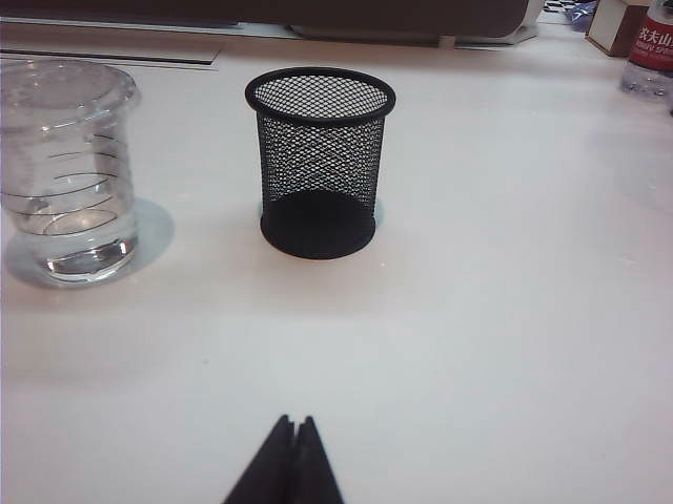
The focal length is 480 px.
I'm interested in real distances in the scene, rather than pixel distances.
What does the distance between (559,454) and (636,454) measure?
0.120 feet

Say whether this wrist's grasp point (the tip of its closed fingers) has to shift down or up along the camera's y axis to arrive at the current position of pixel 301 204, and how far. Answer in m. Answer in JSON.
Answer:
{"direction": "up", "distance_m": 0.066}

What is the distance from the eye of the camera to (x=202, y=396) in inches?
9.10

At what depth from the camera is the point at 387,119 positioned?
502 millimetres

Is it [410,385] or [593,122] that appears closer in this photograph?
[410,385]

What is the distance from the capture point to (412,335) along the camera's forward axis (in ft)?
0.88

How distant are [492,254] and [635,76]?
17.18 inches

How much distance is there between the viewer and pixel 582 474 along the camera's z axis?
0.694 ft

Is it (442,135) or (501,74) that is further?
(501,74)

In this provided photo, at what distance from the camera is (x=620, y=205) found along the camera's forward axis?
39.2 centimetres

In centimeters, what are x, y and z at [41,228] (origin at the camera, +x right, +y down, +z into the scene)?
(-16.1, -1.2, 25.7)

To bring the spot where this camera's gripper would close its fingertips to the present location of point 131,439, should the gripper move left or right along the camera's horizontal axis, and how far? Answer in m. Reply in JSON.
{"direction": "left", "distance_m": 0.084}

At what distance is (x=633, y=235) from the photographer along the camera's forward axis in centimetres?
36.0

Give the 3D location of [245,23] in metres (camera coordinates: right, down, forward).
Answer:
(-0.148, -0.348, 0.736)

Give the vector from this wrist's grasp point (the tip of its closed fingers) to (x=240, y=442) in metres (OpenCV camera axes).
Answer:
(-0.037, 0.049, 0.118)

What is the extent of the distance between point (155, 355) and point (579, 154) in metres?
0.41

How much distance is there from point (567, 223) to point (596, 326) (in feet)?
0.36

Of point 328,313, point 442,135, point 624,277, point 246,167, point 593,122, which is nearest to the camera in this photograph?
point 328,313

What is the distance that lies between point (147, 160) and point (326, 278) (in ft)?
0.68

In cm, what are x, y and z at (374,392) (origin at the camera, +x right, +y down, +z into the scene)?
(1.6, 7.1, 23.8)

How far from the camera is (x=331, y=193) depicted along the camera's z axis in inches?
11.56

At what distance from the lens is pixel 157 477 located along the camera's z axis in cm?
20.0

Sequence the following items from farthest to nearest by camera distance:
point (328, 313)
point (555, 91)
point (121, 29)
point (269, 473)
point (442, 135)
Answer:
1. point (121, 29)
2. point (555, 91)
3. point (442, 135)
4. point (328, 313)
5. point (269, 473)

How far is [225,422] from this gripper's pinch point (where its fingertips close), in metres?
0.14

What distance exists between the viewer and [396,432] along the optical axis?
0.730ft

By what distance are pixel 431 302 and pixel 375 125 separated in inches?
4.36
